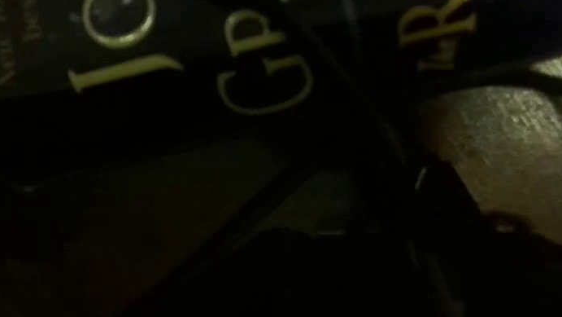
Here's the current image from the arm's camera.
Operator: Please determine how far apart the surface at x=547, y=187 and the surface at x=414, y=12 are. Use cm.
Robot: 9 centimeters
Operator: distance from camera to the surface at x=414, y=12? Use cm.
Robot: 12 centimeters
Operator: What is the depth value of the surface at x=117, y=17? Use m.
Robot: 0.12 meters
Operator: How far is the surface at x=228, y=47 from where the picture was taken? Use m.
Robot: 0.12 meters
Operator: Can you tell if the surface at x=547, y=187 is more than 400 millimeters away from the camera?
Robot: no
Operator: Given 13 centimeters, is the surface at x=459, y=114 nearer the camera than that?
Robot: no
